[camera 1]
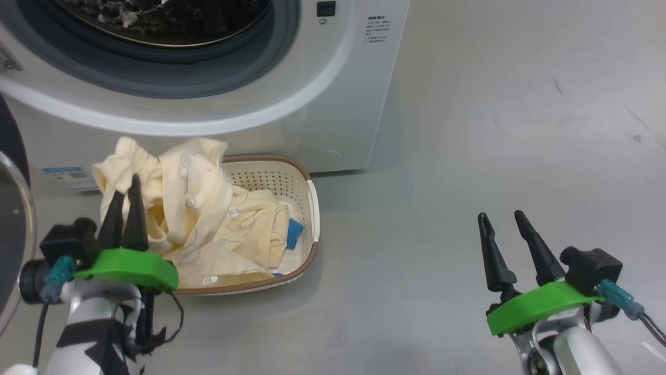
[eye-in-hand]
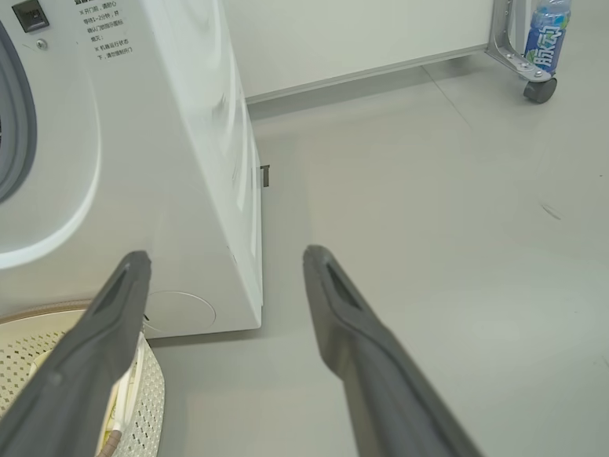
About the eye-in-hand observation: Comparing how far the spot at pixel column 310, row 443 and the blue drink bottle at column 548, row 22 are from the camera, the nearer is the spot at pixel column 310, row 443.
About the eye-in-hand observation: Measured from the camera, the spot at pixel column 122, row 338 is 8 centimetres away.
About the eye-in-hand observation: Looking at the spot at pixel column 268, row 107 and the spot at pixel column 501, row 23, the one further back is the spot at pixel column 268, row 107.
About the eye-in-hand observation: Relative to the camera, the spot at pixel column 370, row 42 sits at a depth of 96 centimetres.
